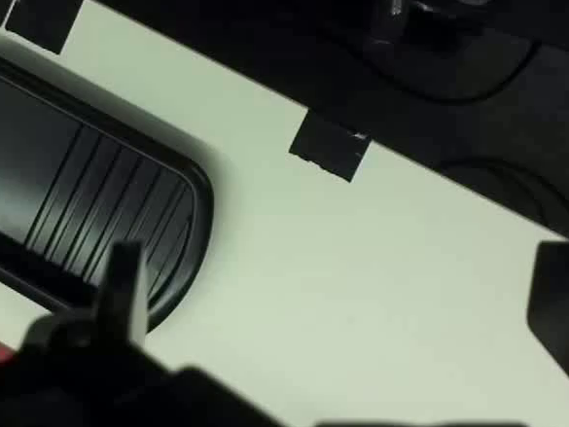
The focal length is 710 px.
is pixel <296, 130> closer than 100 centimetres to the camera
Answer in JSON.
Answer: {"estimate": true}
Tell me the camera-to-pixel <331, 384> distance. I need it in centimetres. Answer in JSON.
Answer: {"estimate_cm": 55.0}
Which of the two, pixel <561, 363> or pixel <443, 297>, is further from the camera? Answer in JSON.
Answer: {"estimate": "pixel <443, 297>"}
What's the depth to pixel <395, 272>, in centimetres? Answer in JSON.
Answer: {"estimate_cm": 53.4}
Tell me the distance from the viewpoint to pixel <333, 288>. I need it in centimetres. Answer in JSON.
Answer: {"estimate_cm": 53.9}
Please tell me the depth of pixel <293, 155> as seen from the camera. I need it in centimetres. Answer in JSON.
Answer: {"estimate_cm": 52.5}
